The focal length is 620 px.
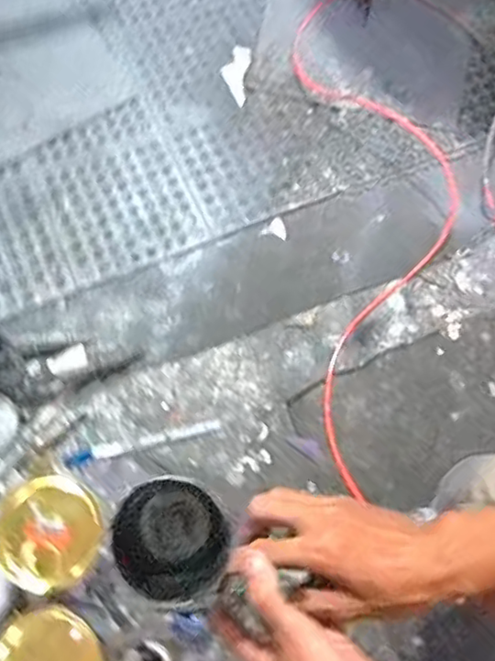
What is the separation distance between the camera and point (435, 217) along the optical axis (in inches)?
55.62

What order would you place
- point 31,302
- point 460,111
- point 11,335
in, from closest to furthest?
point 11,335 → point 31,302 → point 460,111

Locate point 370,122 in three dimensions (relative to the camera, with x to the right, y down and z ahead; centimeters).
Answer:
(27.8, -48.9, 147.1)

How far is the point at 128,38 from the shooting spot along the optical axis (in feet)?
4.92

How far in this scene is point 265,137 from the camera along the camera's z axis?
1.45 meters

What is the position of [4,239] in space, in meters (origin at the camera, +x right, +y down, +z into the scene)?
(-0.531, -0.198, 1.288)

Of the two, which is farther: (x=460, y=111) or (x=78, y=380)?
(x=460, y=111)

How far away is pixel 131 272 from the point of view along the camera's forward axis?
4.243ft

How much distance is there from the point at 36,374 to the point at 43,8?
93.6 centimetres

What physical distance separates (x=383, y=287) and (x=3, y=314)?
0.80 m

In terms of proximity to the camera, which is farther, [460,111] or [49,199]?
[460,111]

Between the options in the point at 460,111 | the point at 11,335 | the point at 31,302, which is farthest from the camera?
the point at 460,111

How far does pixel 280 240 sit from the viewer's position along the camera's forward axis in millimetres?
1358

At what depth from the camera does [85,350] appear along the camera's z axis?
1.20 m

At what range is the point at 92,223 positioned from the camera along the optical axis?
1321mm

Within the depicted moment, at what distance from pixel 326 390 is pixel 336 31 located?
2.819 ft

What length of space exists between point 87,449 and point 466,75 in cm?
122.3

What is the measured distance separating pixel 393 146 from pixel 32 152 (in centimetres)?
83.0

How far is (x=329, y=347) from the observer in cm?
128.6

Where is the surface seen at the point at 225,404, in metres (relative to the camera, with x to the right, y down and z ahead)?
(-0.050, 0.143, 1.231)

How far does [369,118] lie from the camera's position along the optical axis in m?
1.47

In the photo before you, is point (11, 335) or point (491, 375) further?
point (491, 375)

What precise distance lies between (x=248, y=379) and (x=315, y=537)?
2.639ft
